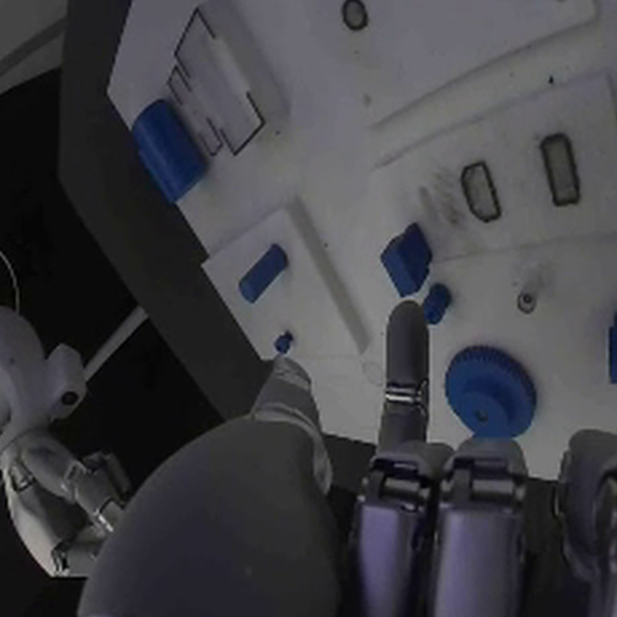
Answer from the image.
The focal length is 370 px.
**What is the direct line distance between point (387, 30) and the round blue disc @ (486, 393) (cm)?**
16.1 cm

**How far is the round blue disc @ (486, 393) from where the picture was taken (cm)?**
19.7 cm

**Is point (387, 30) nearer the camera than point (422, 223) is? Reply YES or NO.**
YES

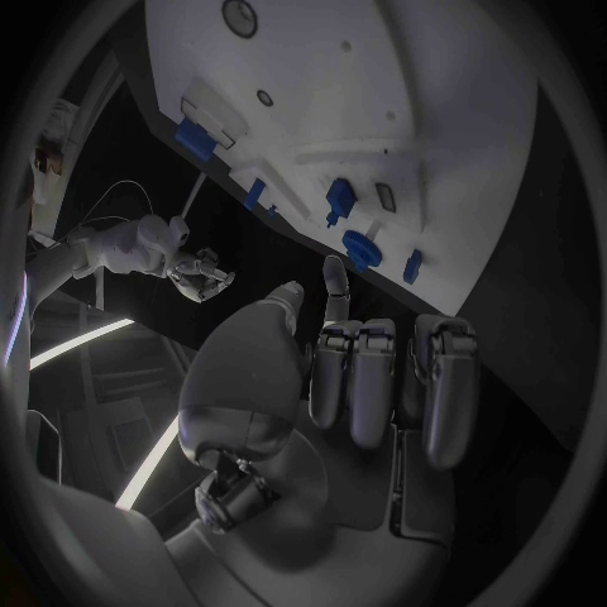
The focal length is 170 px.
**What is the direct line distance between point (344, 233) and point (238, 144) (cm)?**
17.4 cm

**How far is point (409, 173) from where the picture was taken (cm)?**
7.4 cm

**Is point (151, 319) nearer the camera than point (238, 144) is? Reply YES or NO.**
NO

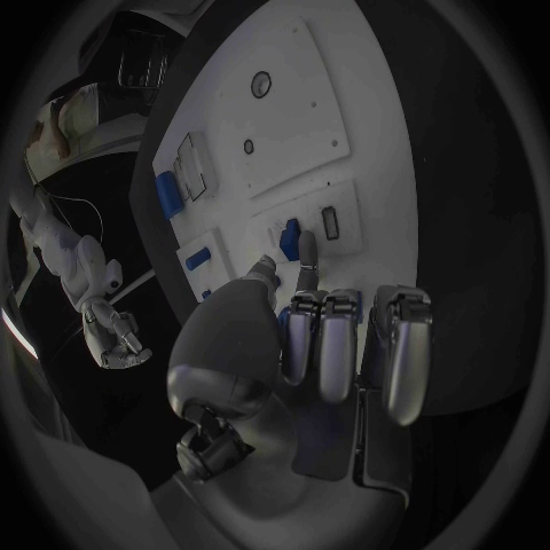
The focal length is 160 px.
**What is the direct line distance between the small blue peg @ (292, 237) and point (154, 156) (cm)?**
36.8 cm

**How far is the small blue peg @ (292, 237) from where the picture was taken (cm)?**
13.6 cm

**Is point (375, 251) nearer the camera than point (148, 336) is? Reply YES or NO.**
YES

